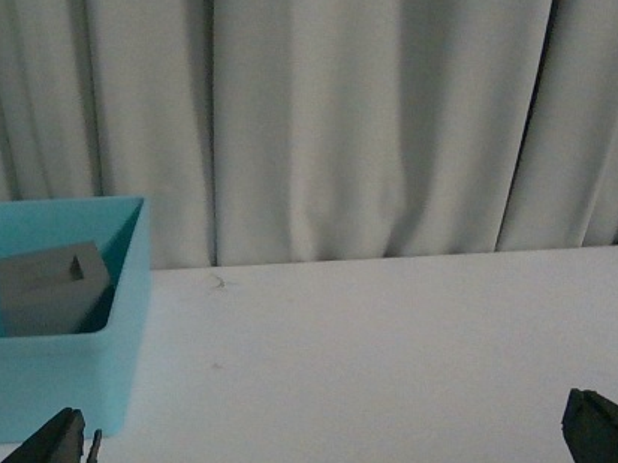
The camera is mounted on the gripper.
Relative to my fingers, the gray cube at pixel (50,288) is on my left.
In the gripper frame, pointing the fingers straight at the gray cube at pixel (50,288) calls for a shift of 17.1 centimeters left and 17.5 centimeters down.
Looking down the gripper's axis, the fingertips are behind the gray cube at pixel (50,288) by 33.4 centimeters.
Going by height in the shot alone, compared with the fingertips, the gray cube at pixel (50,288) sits higher.
